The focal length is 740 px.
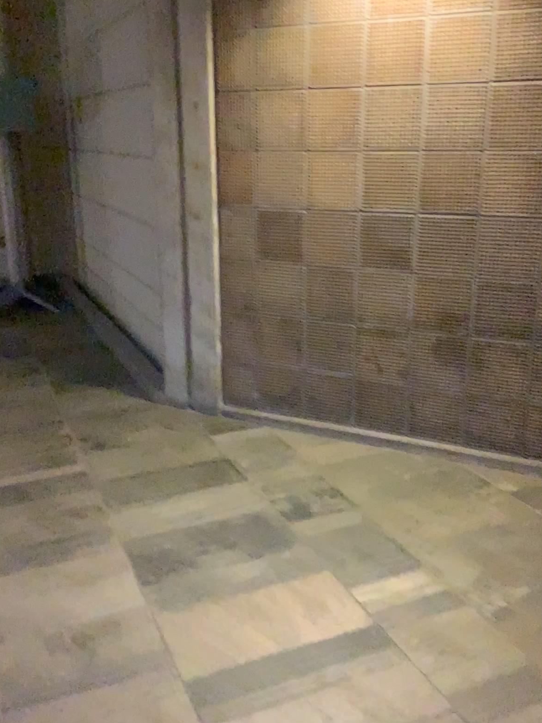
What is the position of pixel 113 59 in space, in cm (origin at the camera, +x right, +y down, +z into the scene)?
(-99, -190, 460)

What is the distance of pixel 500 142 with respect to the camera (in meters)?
2.86

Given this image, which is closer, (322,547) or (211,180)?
(322,547)

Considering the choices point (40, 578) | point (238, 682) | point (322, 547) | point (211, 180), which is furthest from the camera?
point (211, 180)

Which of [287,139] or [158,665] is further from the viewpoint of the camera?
[287,139]

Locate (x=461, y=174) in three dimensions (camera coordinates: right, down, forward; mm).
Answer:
(767, -753, 2956)

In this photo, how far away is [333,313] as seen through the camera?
11.1ft

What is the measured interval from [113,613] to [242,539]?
56 centimetres

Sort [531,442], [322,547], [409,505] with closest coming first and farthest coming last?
[322,547]
[409,505]
[531,442]

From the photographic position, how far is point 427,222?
10.1 ft

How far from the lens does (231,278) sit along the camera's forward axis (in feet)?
11.7

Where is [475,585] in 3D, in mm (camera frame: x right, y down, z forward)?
(657, 717, 2399)

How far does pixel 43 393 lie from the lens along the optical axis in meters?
4.06

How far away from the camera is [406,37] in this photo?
2905 millimetres

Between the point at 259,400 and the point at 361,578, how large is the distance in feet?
4.58

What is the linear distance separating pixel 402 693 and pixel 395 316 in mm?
1688

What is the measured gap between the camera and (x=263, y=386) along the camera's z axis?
3.66 meters

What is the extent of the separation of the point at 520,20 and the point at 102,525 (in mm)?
2423

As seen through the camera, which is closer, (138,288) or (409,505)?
(409,505)

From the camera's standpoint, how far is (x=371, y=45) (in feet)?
9.75

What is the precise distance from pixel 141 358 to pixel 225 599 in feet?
7.48

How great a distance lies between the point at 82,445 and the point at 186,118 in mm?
1584

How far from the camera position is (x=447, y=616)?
88.4 inches
